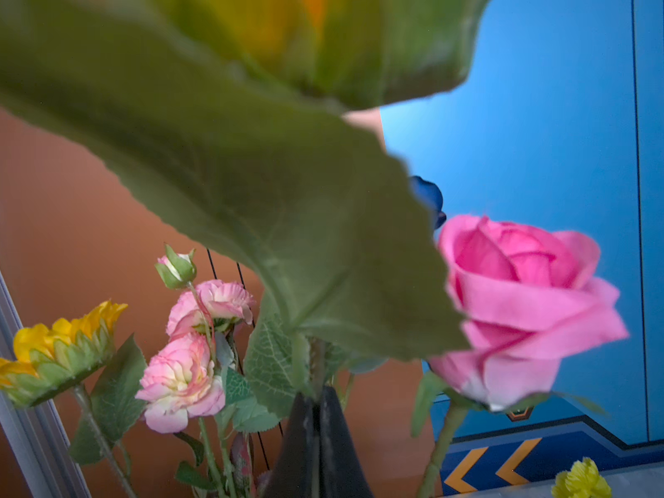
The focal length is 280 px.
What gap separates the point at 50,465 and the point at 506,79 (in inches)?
33.86

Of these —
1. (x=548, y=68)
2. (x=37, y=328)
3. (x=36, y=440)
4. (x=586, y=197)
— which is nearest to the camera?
(x=37, y=328)

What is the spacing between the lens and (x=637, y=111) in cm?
37.4

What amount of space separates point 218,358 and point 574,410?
1.771 ft

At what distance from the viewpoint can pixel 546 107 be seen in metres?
0.370

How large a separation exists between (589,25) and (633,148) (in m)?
0.157

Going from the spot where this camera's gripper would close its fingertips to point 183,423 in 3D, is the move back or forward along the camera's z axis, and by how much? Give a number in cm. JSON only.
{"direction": "forward", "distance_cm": 10.2}

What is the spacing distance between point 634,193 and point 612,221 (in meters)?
0.042

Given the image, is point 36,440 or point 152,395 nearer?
point 152,395

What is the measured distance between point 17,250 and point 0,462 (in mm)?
296

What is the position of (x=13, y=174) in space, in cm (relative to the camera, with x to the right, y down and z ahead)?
(-45.1, -9.9, 36.8)

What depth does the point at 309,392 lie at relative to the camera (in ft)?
0.281

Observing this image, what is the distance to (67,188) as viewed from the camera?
14.67 inches

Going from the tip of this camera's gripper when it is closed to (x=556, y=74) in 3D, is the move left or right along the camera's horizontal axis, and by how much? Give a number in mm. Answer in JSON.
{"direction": "right", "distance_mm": 287}

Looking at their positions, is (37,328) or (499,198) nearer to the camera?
(37,328)

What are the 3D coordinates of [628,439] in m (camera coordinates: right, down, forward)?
(0.460, 0.277, 0.463)

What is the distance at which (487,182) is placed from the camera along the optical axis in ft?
1.267

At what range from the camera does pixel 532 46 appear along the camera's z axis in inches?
14.02

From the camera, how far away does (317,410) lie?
83 millimetres

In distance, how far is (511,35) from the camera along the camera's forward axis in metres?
0.353

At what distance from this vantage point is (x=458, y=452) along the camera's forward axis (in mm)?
464

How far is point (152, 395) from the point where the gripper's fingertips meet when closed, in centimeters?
16.3

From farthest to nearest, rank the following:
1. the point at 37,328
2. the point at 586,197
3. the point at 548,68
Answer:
the point at 586,197
the point at 548,68
the point at 37,328

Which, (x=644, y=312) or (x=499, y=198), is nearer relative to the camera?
(x=499, y=198)

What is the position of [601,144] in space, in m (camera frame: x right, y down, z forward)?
(0.350, -0.127, 0.380)

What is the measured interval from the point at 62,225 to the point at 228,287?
0.337 meters

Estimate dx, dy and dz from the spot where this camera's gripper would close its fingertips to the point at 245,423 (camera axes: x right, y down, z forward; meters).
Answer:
(-0.062, 0.075, 0.115)
